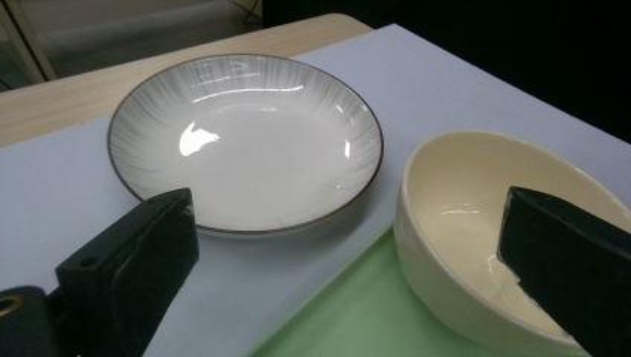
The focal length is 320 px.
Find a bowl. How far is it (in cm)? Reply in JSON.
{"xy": [244, 128], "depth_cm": 25.6}
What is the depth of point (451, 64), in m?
0.398
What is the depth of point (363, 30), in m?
0.479
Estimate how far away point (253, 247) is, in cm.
19.4
